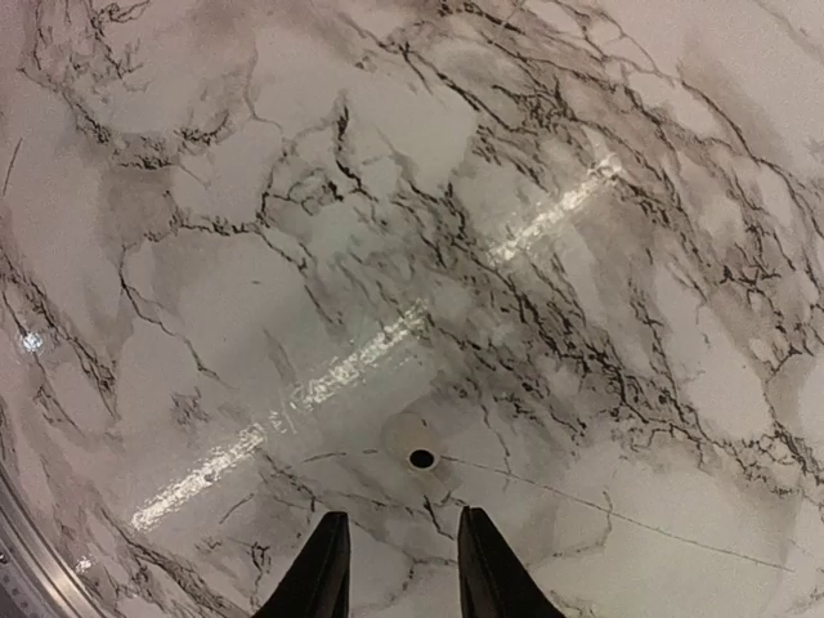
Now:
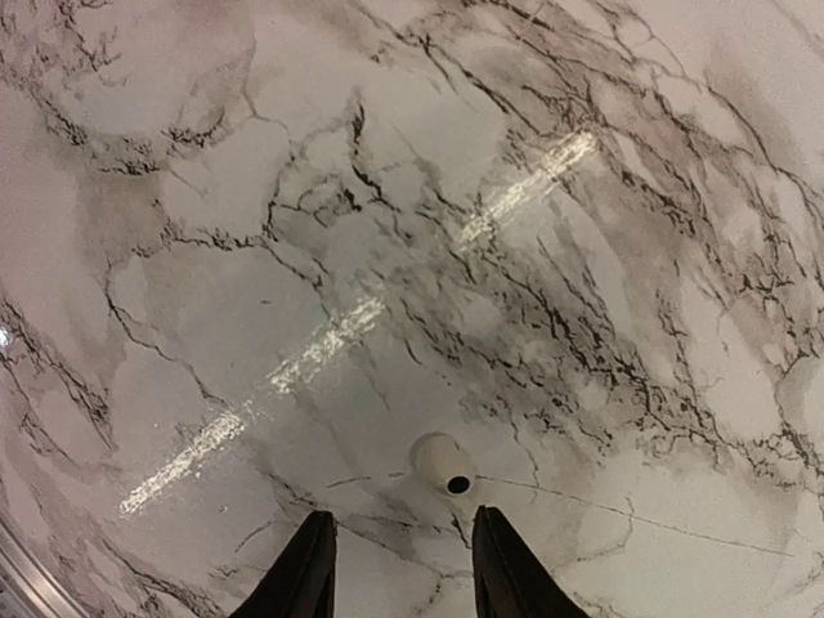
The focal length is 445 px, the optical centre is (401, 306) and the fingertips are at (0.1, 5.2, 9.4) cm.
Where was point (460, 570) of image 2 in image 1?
[432, 556]
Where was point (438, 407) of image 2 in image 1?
[410, 386]
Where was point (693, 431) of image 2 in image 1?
[674, 426]
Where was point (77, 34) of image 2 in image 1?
[106, 45]
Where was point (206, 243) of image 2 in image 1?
[208, 229]
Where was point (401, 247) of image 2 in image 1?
[377, 234]
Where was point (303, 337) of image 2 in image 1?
[288, 316]
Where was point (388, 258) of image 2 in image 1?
[365, 243]
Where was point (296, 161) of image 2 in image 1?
[288, 156]
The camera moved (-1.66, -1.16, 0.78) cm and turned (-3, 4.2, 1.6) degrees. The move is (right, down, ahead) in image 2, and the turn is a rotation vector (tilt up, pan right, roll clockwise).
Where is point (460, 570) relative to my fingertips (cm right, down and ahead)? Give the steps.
Match in image 1: (432, 556)
Lens distortion: significant, but it mostly cancels in the depth
Without the rotation = (432, 556) rotated by (3, -4.2, -1.6) degrees = (405, 525)
Shift in x = 405 - 460 = -55 px
Pixels from centre = 405 - 401 = 4 px
Depth = (focal length * move right - pixels from centre * move ahead) / shift = (445 * (-1.66) - 4 * 0.78) / (-55) = (-738.7 - 3.12) / (-55) = -741.82 / (-55) = 13.5 cm
Right of the camera ~ 2.0 cm
Down from the camera ~ 9.2 cm
From the fingertips = (right, down, depth) - fingertips = (2.0, 9.2, 13.5) - (0.1, 5.2, 9.4) = (1.9, 4.0, 4.1) cm
Is that point where the fingertips would close? no
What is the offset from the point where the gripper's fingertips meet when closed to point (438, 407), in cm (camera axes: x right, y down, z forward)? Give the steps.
Match in image 1: (410, 386)
Lens distortion: small
Without the rotation = (410, 386) rotated by (3, -4.2, -1.6) degrees = (379, 362)
Shift in x = 379 - 438 = -59 px
Pixels from centre = 379 - 401 = -22 px
Depth = (focal length * move right - pixels from centre * move ahead) / shift = (445 * (-1.66) - (-22) * 0.78) / (-59) = (-738.7 - (-17.16)) / (-59) = -721.54 / (-59) = 12.2 cm
Right of the camera = (x - centre x) * depth / focal length = (438 - 401) * 12.2 / 445 = 1.0 cm
Down from the camera = (y - centre y) * depth / focal length = (407 - 306) * 12.2 / 445 = 2.8 cm
From the fingertips = (right, down, depth) - fingertips = (1.0, 2.8, 12.2) - (0.1, 5.2, 9.4) = (0.9, -2.4, 2.8) cm
Is that point where the fingertips would close? no
